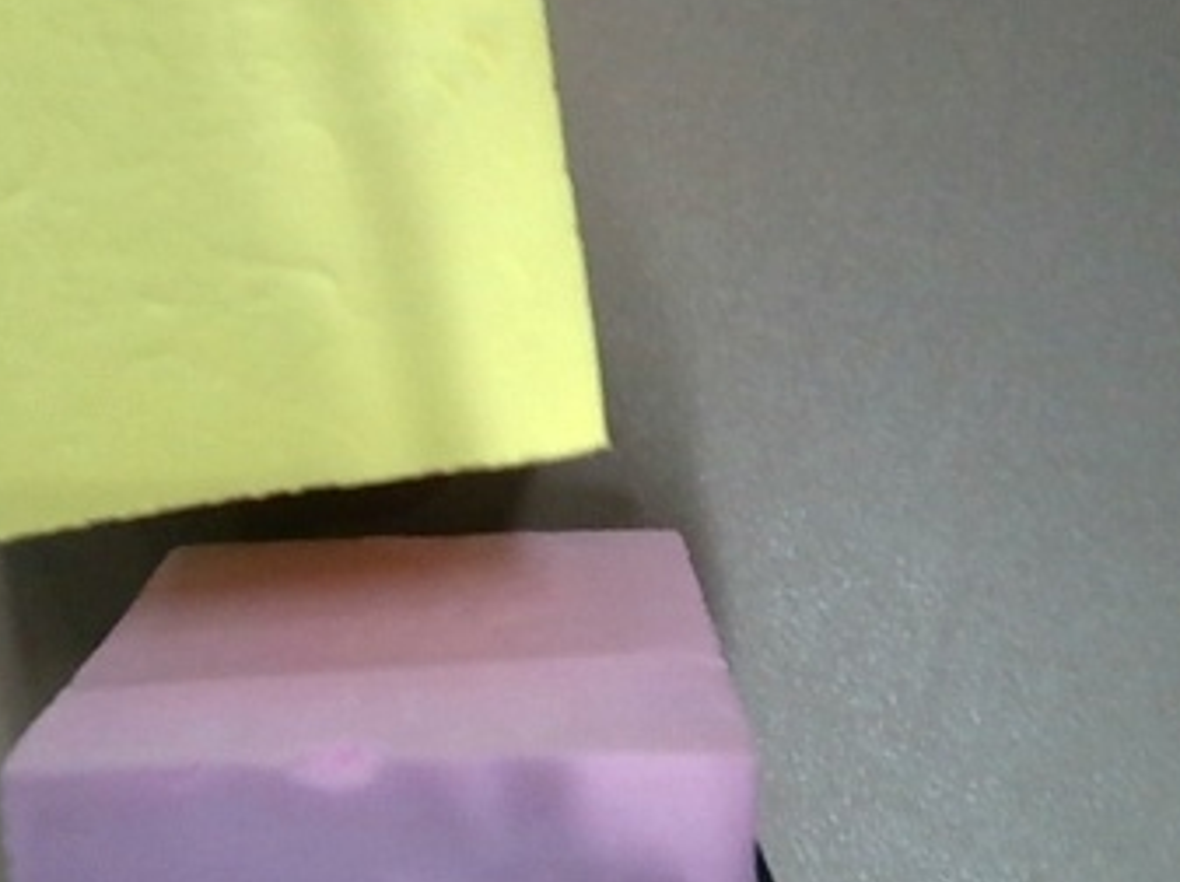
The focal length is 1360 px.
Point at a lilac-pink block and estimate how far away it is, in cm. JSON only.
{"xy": [383, 817], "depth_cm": 10.7}
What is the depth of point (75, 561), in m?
0.175
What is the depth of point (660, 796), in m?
0.107
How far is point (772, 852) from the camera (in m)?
0.178
